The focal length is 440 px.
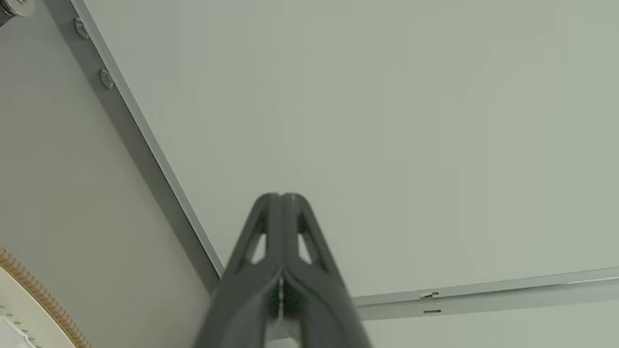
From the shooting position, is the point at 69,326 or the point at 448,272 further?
the point at 448,272

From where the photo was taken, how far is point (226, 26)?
0.651 metres

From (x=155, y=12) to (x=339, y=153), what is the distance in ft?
1.203

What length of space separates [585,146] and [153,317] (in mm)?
773

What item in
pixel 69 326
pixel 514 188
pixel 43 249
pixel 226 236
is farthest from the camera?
pixel 226 236

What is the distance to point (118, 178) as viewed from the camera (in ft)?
2.523

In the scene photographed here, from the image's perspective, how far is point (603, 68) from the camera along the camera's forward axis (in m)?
0.633

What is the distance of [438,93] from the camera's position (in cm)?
68.3

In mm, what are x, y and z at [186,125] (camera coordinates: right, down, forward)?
(-211, -84, 748)

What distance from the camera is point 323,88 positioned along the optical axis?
27.34 inches

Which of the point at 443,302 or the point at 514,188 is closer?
the point at 514,188

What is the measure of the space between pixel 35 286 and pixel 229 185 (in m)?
0.439

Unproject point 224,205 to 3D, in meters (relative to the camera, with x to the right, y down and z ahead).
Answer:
(-0.163, 0.059, 0.839)

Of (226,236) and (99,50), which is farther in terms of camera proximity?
(226,236)

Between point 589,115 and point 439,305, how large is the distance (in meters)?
0.464

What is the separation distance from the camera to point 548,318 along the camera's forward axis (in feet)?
3.029

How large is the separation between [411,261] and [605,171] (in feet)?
1.154

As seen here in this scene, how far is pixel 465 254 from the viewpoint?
0.852 m

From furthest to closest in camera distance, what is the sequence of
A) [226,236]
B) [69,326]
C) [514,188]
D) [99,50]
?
[226,236] > [514,188] > [99,50] > [69,326]

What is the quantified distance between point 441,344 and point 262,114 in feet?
2.178

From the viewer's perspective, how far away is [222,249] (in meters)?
0.895

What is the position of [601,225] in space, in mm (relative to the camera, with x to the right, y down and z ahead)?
(495, 88, 784)

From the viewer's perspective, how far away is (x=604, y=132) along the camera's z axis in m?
0.688
